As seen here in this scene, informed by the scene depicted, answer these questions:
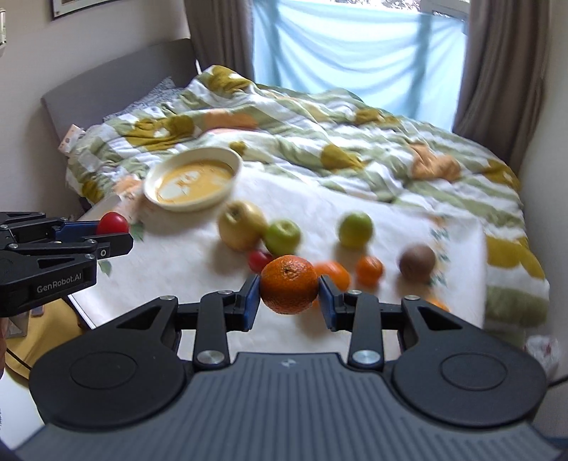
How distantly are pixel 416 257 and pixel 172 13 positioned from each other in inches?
74.08

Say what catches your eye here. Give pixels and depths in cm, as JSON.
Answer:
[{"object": "dimpled orange citrus fruit", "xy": [289, 283], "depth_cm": 12.6}, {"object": "brown kiwi", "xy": [417, 262], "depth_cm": 30.2}]

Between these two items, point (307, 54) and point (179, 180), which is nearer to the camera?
point (179, 180)

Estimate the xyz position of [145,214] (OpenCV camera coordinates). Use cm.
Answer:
(-25.4, -0.7, 42.7)

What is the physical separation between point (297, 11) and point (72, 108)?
1.332 metres

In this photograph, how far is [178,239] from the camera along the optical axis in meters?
0.384

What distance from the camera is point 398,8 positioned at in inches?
38.17

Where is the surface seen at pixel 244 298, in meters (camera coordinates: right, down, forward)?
(-0.017, 0.032, 0.103)

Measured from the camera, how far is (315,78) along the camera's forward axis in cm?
146.0

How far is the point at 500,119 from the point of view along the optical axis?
3.066 feet

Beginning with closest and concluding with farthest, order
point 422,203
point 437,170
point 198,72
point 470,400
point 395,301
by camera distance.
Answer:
point 470,400 < point 395,301 < point 422,203 < point 437,170 < point 198,72

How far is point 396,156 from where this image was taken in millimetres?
778

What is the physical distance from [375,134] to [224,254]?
0.868 meters

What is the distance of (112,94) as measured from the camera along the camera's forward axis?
1062 millimetres

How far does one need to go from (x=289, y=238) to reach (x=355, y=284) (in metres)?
0.103

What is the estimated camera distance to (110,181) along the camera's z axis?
0.853 metres

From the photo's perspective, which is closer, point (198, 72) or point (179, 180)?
point (179, 180)

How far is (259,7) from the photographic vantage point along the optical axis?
1264mm
